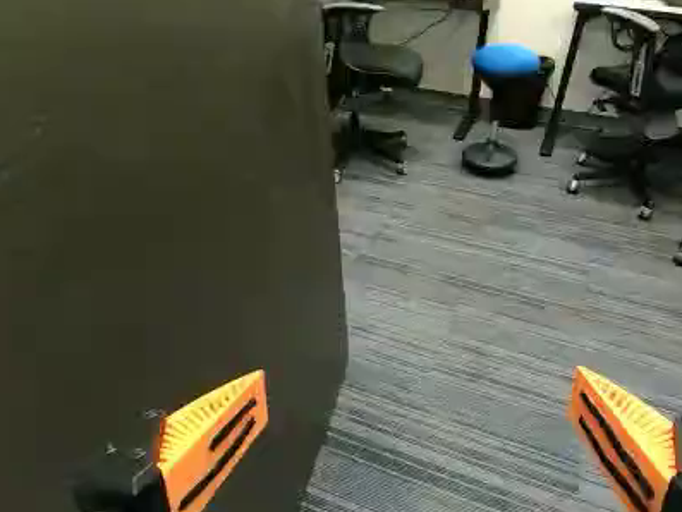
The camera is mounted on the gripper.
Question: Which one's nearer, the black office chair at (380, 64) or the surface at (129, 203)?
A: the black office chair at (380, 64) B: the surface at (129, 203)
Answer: B

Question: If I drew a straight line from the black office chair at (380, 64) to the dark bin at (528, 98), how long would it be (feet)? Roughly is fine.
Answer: 4 ft

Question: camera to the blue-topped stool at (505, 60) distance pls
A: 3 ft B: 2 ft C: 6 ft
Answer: C

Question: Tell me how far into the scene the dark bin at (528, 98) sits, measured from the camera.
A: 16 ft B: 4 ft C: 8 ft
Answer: C

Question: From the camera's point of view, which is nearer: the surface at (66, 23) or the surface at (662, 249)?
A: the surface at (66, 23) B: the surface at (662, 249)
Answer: A

